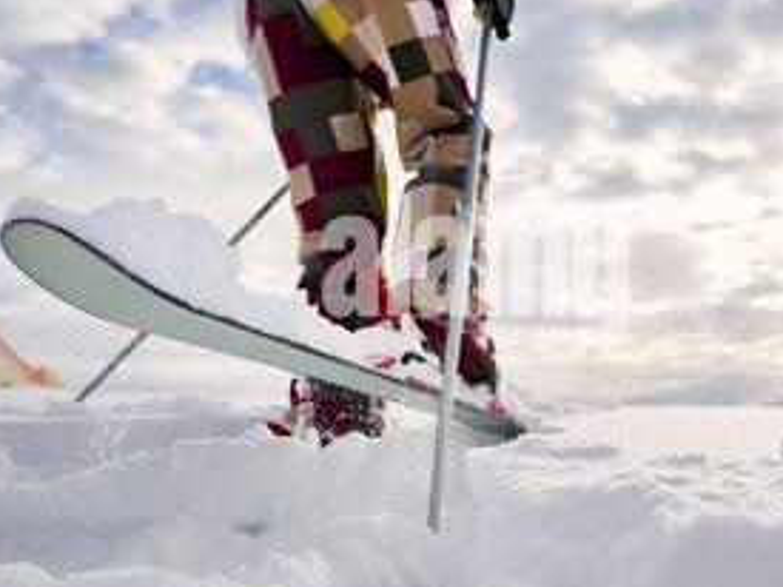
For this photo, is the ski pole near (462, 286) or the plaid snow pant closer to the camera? The ski pole.
